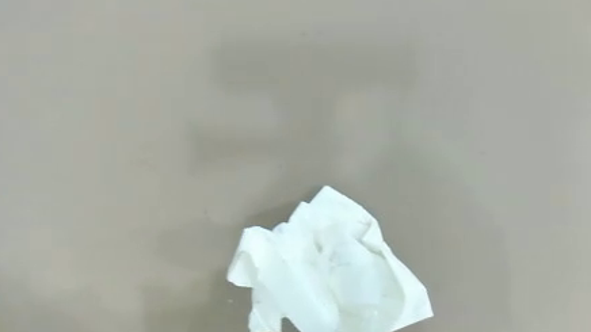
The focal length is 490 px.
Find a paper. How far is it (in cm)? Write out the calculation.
Position in the image: (323, 273)
Opposite edges: (248, 323), (388, 248)
Size in the image = √((388 - 248)² + (323 - 248)²) = 159 px
True size ≈ 5.9 cm
Distance from the camera = focal length · true size / size in the image = 490 · 5.9 / 159 = 18.2 cm
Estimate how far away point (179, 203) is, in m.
0.188
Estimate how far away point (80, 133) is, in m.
0.179
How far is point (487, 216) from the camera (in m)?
0.203
